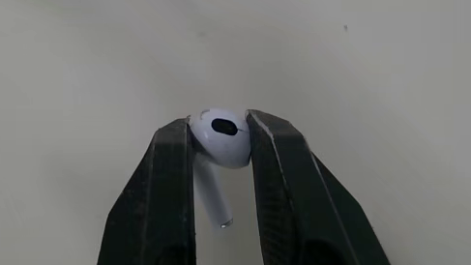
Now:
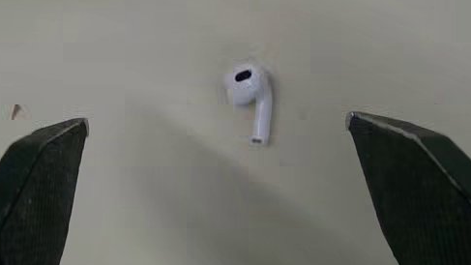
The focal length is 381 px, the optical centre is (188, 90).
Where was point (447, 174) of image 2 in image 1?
on the gripper
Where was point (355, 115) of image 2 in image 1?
on the gripper
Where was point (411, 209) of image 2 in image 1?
on the gripper
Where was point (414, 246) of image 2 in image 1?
on the gripper
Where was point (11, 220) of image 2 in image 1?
on the gripper
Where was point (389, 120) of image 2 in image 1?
on the gripper
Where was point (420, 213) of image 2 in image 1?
on the gripper
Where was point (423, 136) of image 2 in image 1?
on the gripper
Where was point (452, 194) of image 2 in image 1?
on the gripper
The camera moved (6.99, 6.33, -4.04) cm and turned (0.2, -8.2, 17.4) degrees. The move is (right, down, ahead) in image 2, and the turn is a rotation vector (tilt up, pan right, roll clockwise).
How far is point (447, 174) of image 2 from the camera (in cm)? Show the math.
Same point in image 1: it moves with the camera, so can't triangulate
Depth ≈ 6.5 cm
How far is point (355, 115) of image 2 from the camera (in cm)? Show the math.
Same point in image 1: it moves with the camera, so can't triangulate
Depth ≈ 10.1 cm
